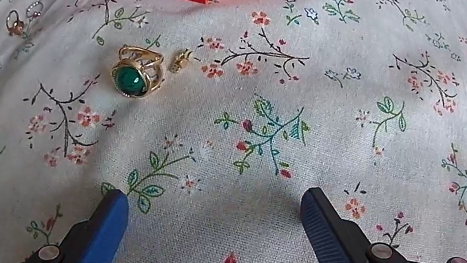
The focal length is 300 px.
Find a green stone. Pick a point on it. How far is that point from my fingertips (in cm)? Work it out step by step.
Where the fingertips would meet: at (218, 198), depth ~ 12.9 cm
Green stone: at (127, 79), depth ~ 13.5 cm
Forward = object depth - fingertip depth = 13.5 - 12.9 = 0.6 cm
Right of the fingertips ~ -4.3 cm
Down from the fingertips ~ -5.4 cm
Total distance = sqrt(forward**2 + right**2 + down**2) = sqrt(0.6**2 + (-4.3)**2 + (-5.4)**2) = 6.9 cm
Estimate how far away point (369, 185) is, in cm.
12.6
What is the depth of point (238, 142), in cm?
13.3
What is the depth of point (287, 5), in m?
0.172
